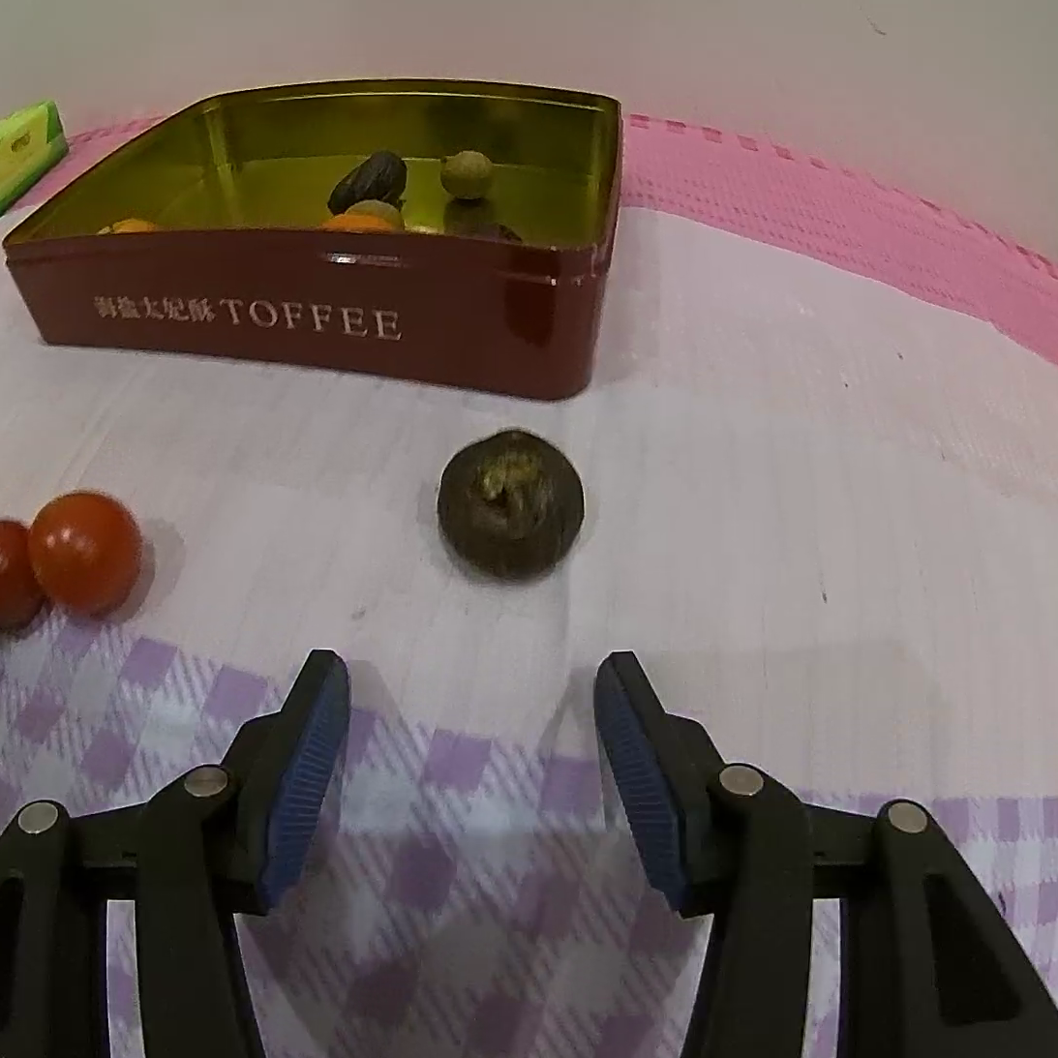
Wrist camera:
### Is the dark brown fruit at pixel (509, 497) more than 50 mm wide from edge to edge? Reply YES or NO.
NO

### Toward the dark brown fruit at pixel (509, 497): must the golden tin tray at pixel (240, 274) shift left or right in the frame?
right

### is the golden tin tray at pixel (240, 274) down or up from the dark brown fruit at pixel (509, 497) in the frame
up

